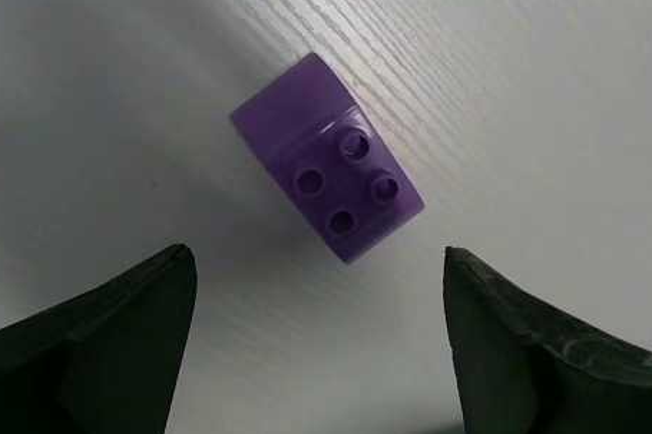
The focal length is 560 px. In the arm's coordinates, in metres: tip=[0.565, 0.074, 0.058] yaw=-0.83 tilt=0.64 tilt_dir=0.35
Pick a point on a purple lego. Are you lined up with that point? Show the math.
Purple lego: at (305, 126)
Going straight down, the gripper lands at: (290, 212)
Gap right in the picture ≈ 0.001 m
Gap up in the picture ≈ 0.031 m
Picture right, in the arm's axes = (cos(yaw), sin(yaw)) = (cos(-0.83), sin(-0.83)) = (0.675, -0.738)
Picture up, in the arm's axes = (-sin(yaw), cos(yaw)) = (0.738, 0.675)
Move = gap right × picture right + gap up × picture up = 0.001 × (0.675, -0.738) + 0.031 × (0.738, 0.675) = (0.024, 0.020) m
Goal = tip + move = (0.565, 0.074) + (0.024, 0.020) = (0.589, 0.094) m
Distance to move = √(0.024² + 0.020²) = 0.031 m
Lined up (within 0.02 m)? 0.031 ≥ 0.02, so no
